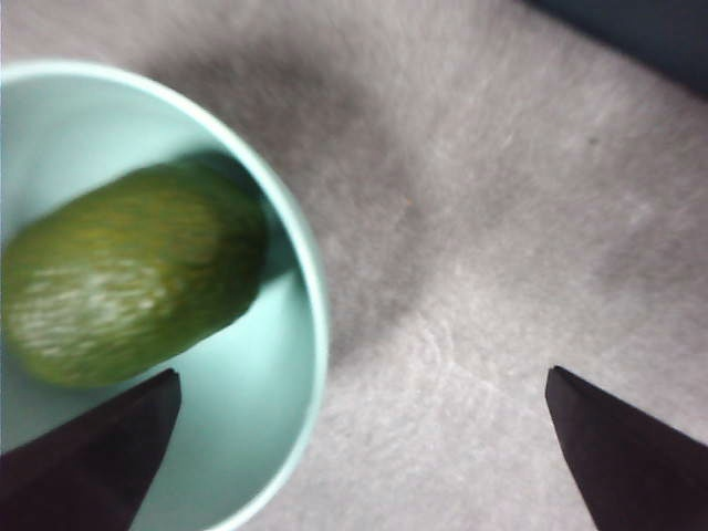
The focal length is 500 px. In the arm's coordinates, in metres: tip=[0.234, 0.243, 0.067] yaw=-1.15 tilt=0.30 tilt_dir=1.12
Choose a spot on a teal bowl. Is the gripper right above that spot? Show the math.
Teal bowl: pixel (312, 300)
Spot straight below the gripper: (391, 332)
Gap right in the image: about -0.011 m
Gap up in the image: about 0.022 m
Image right, in the arm's axes = (cos(yaw), sin(yaw)) = (cos(-1.15), sin(-1.15)) = (0.408, -0.913)
Image up, in the arm's axes = (-sin(yaw), cos(yaw)) = (0.913, 0.408)
Move = gap right * image right + gap up * image up = -0.011 * (0.408, -0.913) + 0.022 * (0.913, 0.408) = (0.016, 0.019) m
Target = tip + move = (0.234, 0.243) + (0.016, 0.019) = (0.250, 0.262) m
Length of the move = sqrt(0.016^2 + 0.019^2) = 0.025 m
Lined up (within 0.02 m)? 0.025 >= 0.02, so no
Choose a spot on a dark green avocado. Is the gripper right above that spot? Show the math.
Dark green avocado: pixel (133, 287)
Spot straight below the gripper: (391, 332)
Gap right in the image: about -0.056 m
Gap up in the image: about 0.023 m
Image right, in the arm's axes = (cos(yaw), sin(yaw)) = (cos(-1.15), sin(-1.15)) = (0.408, -0.913)
Image up, in the arm's axes = (-sin(yaw), cos(yaw)) = (0.913, 0.408)
Move = gap right * image right + gap up * image up = -0.056 * (0.408, -0.913) + 0.023 * (0.913, 0.408) = (-0.002, 0.061) m
Target = tip + move = (0.234, 0.243) + (-0.002, 0.061) = (0.232, 0.304) m
Length of the move = sqrt((-0.002)^2 + 0.061^2) = 0.061 m
Lined up (within 0.02 m)? 0.061 >= 0.02, so no
